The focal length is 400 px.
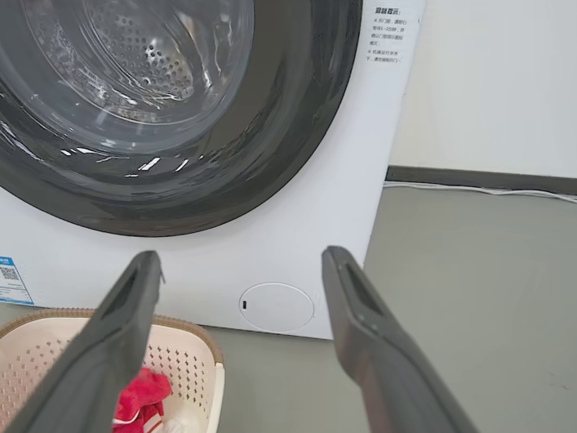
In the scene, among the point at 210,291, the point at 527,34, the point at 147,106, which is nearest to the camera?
the point at 147,106

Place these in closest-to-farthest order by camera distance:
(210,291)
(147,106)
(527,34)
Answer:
(147,106)
(210,291)
(527,34)

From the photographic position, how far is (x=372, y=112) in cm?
39.3

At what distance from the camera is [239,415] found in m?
0.54

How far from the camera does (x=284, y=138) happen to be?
0.40 m

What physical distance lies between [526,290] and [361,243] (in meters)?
0.41

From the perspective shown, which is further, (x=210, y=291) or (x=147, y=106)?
(x=210, y=291)

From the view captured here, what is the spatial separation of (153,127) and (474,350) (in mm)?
563

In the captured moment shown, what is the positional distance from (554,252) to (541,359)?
26.5cm

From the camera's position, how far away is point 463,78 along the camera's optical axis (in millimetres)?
852

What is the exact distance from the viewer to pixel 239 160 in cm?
42.0

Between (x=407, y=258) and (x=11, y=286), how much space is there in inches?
27.59

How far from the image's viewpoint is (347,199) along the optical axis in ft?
1.51

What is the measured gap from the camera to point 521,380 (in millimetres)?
615

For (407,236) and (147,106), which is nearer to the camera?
(147,106)

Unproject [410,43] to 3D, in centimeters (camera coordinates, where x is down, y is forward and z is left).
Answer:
(-14.9, 35.3, -10.4)

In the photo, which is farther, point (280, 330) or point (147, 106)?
point (280, 330)

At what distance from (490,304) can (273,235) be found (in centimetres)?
42.9

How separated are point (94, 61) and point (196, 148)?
0.15m

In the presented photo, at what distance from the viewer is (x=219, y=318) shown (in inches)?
24.22

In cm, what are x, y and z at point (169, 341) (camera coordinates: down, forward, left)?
(15.7, 49.6, 15.0)

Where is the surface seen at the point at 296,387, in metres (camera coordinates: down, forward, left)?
(0.236, 0.574, -0.009)

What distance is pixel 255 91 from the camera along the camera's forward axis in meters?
0.38
